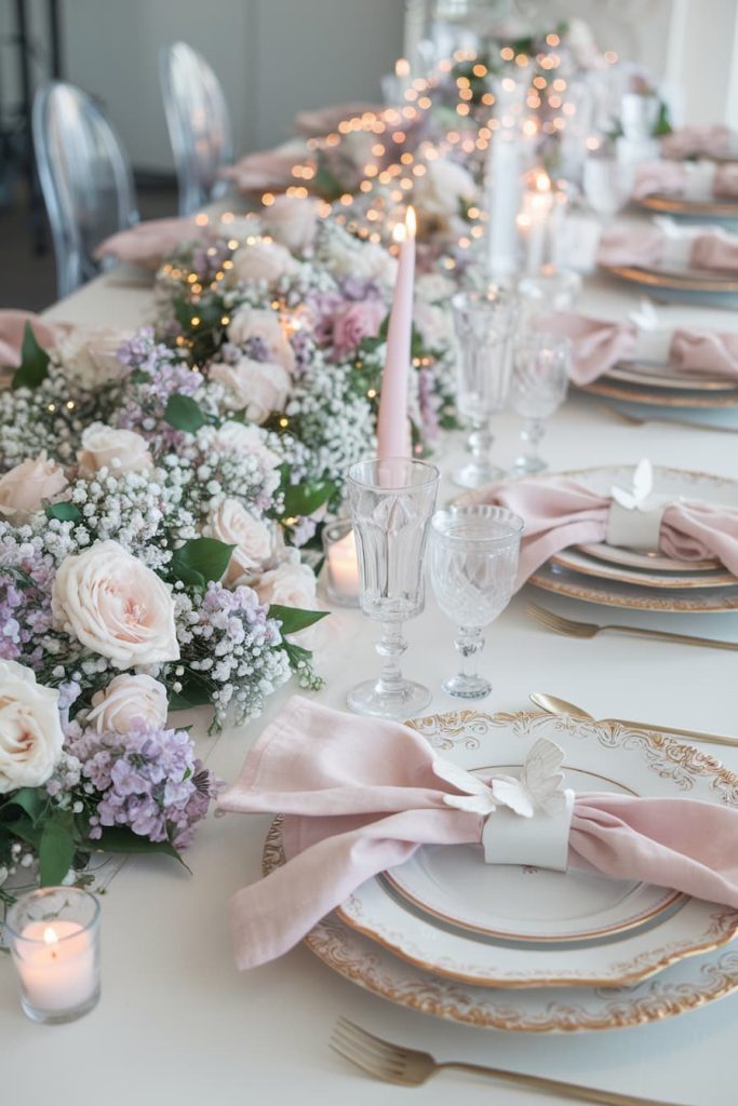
Is the pink taper candle located at (399, 349) nearer the camera than the pink linen napkin located at (151, 240) is?
1) No
2) Yes
2
Is the stemmed glass located at (392, 569) at less than 3 metres from the camera?
1) No
2) Yes
2
What's the depth of the butterfly napkin ring located at (519, 809) in this frame?
1) 0.4 metres
2) 0.7 metres
3) 1.2 metres
3
Give the depth of the spot at (391, 867) relative to the camera.
1) 0.7 metres
2) 2.3 metres
3) 0.4 metres
4) 1.2 metres
4
Depth to the spot at (380, 698), please.
1) 2.5 metres
2) 1.4 metres
3) 0.8 metres
4) 4.4 metres
2
Looking at this photo, what's the depth of the spot at (109, 788)?
1) 1.9 metres
2) 1.2 metres
2
Give me the depth of the spot at (687, 591).
1) 1.6 metres
2) 3.4 metres
1
Length of the straight line joining the pink taper candle located at (399, 349) and the butterfly napkin ring located at (519, 809)?
1) 0.8 metres
2) 0.4 metres
3) 0.3 metres
2
